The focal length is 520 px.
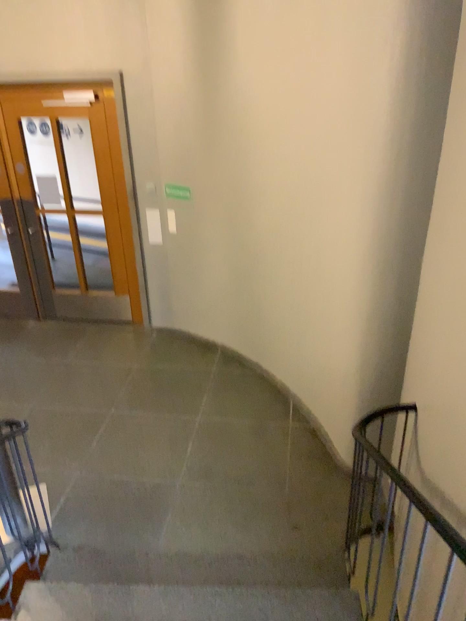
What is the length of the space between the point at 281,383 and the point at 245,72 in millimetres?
2464

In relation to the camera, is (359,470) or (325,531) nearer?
(359,470)

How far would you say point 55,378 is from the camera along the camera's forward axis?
4672 millimetres

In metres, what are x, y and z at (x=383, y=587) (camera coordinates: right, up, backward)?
(0.69, -1.30, -2.36)

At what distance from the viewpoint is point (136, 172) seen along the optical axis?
183 inches

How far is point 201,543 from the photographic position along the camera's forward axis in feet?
10.0

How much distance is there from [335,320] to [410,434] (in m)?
0.96

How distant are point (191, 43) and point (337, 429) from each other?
3076 millimetres

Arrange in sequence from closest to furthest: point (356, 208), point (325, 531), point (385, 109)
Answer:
point (385, 109) < point (356, 208) < point (325, 531)

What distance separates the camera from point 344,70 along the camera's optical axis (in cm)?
277

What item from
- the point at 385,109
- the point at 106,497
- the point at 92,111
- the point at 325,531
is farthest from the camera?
the point at 92,111

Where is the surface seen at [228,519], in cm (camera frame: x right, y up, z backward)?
(-2, -135, -323)

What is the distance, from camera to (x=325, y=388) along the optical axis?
3.67 m

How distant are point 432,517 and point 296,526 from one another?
145 centimetres

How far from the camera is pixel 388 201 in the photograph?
2695 millimetres

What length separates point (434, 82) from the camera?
238cm

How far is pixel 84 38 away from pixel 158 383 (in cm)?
295

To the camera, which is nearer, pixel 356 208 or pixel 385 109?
pixel 385 109

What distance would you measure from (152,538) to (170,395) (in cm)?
145

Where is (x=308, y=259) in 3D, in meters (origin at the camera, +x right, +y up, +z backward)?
(0.53, 0.31, -3.58)

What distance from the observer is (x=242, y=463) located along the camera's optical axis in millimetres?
3684

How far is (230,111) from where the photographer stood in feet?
12.8

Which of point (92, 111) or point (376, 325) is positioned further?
point (92, 111)
